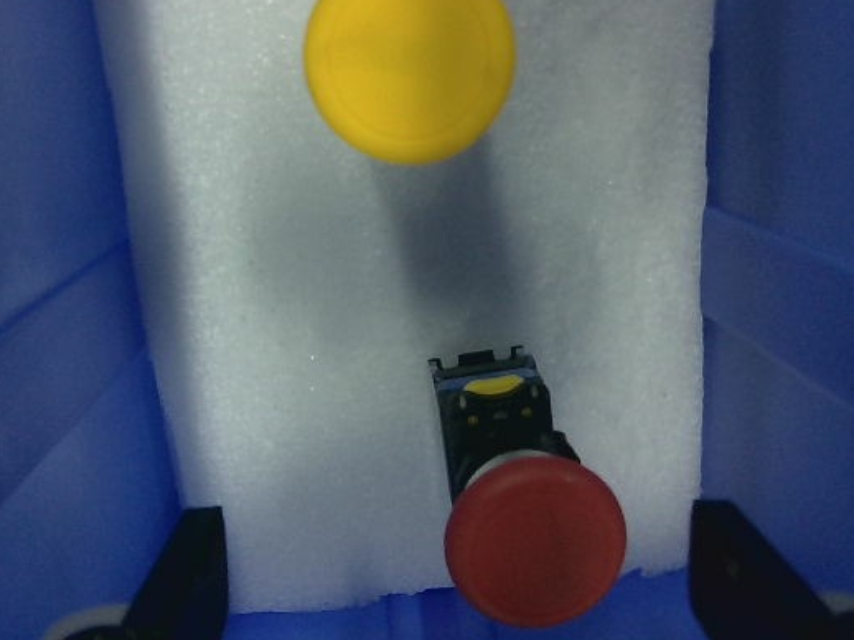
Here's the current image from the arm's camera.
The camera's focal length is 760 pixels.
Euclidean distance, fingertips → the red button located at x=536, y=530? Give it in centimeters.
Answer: Something like 1.8 cm.
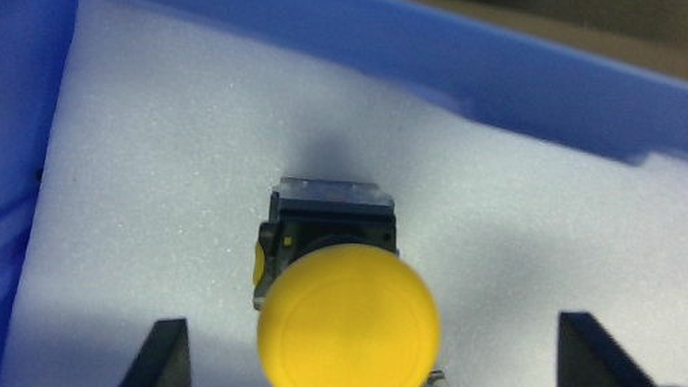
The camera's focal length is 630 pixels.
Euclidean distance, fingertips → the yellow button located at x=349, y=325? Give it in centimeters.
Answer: Something like 3.6 cm.
